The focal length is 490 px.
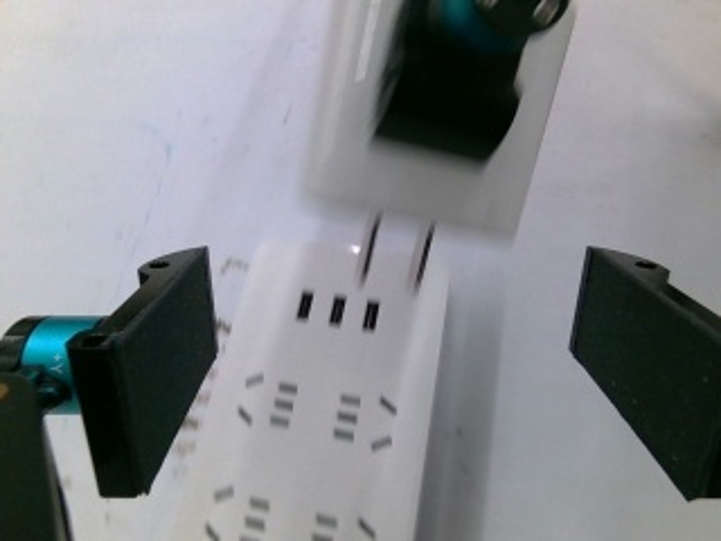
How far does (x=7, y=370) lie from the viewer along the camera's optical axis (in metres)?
0.08

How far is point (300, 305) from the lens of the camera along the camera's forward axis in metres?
0.20

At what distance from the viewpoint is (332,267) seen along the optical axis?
0.683 feet

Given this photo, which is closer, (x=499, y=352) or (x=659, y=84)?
(x=499, y=352)

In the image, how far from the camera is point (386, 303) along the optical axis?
7.82 inches

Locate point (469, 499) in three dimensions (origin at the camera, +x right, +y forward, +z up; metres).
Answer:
(0.043, 0.192, -0.090)

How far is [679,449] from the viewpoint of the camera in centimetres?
7.7

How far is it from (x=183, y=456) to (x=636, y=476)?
7.29 inches

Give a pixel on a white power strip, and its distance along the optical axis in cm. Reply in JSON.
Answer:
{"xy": [325, 415], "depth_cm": 18.4}

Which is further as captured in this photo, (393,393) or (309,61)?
(309,61)

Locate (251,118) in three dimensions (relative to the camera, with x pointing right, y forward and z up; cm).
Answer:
(-6.4, 28.6, 8.9)

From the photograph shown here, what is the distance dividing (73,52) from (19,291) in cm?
17.9

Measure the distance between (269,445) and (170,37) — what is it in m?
0.28

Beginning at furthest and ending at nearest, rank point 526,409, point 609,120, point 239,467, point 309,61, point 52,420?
1. point 309,61
2. point 609,120
3. point 52,420
4. point 526,409
5. point 239,467

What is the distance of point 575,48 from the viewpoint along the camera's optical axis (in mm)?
274

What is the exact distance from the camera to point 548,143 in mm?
252

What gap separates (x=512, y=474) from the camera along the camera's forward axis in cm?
19.3

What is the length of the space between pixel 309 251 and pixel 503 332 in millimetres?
92
